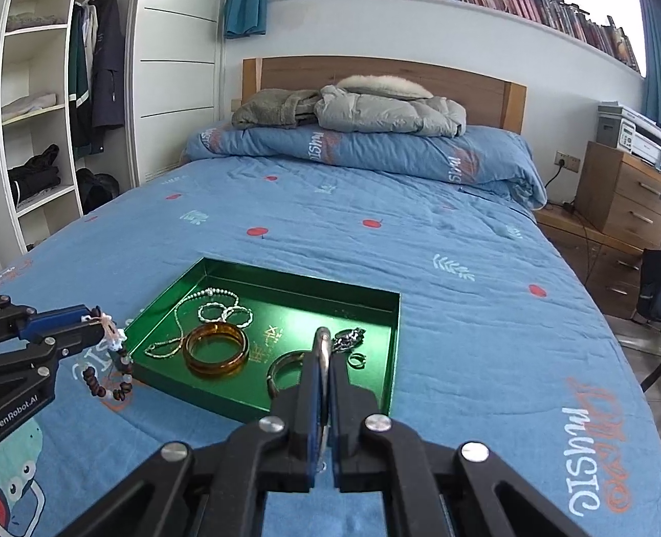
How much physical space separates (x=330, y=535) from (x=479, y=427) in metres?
0.18

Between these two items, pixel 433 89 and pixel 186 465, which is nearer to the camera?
pixel 186 465

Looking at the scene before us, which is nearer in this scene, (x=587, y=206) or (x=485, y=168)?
(x=485, y=168)

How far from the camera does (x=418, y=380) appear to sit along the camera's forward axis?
0.32 meters

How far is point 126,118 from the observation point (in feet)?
3.75

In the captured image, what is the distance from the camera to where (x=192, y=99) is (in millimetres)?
1499

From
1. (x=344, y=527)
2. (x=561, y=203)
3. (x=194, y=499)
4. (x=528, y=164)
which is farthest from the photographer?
(x=561, y=203)

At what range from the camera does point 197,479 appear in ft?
0.20

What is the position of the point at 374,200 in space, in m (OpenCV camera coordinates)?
(0.120, -0.184, 0.836)

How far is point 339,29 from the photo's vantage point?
1.35 m

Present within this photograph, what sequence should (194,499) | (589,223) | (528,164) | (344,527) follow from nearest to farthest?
(194,499) → (344,527) → (528,164) → (589,223)

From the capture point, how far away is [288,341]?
1.185 feet

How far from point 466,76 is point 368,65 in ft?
1.66

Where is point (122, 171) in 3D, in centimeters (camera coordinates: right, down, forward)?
(-106.6, -51.2, 130.2)

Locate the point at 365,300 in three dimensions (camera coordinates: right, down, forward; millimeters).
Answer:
(47, 43, 423)

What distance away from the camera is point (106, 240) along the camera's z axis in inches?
22.57

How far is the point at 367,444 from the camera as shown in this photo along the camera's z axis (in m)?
0.07

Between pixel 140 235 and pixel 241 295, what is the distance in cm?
34.6

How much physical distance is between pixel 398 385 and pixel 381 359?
0.04 m

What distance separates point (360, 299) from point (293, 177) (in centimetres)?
68.9

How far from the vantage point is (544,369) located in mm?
332

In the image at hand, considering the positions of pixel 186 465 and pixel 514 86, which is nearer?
pixel 186 465

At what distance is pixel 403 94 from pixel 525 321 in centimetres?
110.5
